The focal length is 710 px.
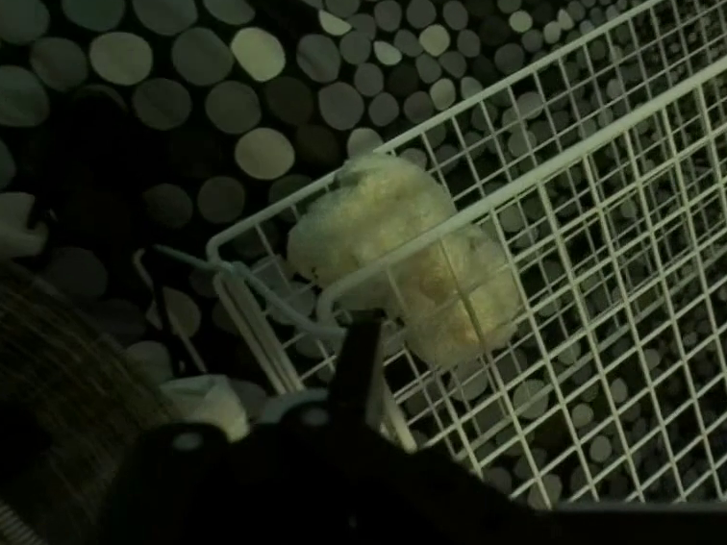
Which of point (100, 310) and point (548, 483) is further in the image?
point (548, 483)

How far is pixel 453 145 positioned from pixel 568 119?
141mm

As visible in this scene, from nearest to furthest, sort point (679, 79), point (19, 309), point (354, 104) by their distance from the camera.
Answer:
point (19, 309)
point (354, 104)
point (679, 79)

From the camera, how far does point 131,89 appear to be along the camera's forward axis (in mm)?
557

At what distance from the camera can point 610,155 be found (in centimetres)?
76.0

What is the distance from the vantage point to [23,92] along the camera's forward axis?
53.4 cm

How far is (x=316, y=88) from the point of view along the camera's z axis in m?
0.61

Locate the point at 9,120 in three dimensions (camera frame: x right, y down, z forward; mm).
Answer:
(-249, -108, 531)

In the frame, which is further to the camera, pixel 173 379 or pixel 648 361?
pixel 648 361

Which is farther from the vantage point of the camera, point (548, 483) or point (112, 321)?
point (548, 483)

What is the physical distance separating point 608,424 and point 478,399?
7.17 inches

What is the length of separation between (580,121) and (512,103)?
8.9 centimetres

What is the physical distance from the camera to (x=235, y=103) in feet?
1.91

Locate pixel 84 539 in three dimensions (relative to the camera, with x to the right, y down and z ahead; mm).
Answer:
(-204, 198, 546)

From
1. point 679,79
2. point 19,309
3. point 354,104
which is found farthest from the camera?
point 679,79

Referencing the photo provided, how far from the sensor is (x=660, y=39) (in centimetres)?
74.9

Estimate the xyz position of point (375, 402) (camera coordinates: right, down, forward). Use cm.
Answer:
(0.2, 2.4, 13.3)

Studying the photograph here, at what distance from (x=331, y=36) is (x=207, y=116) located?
128 mm

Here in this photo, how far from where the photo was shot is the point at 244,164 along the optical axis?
0.59 metres

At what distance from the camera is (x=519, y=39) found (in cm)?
68.5

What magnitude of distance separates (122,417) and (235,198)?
0.20 meters

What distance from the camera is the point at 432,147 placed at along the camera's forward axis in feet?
2.19

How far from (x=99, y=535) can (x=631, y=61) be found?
0.77 meters
